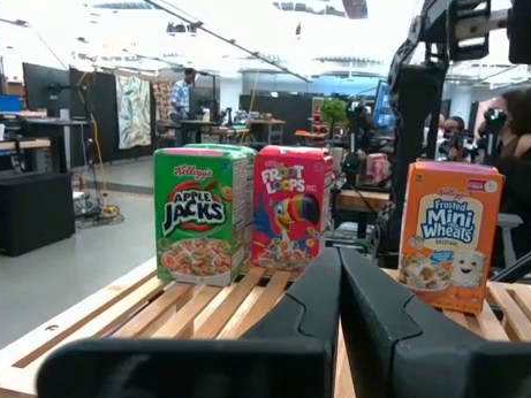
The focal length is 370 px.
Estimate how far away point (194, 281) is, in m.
0.347
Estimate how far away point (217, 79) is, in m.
5.024
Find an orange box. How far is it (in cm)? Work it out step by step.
Pixel: (449, 235)
Endpoints: (402, 228), (493, 242)
Size in pixels = √((493 − 402)² + (242 − 228)²) = 92 px
Actual size ≈ 7.4 cm
Depth = focal length × actual size / size in pixels = 370 × 7.4 / 92 = 29.8 cm
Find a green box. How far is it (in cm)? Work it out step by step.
Pixel: (204, 215)
Endpoints: (203, 146), (203, 283)
Size in pixels = 283 − 146 = 137 px
Actual size ≈ 12.6 cm
Depth = focal length × actual size / size in pixels = 370 × 12.6 / 137 = 34.0 cm
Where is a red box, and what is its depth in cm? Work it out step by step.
Pixel: (291, 209)
Endpoints: (286, 271), (294, 146)
Size in pixels = √((294 − 286)² + (271 − 146)²) = 125 px
Actual size ≈ 13.0 cm
Depth = focal length × actual size / size in pixels = 370 × 13.0 / 125 = 38.5 cm
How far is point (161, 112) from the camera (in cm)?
546.3
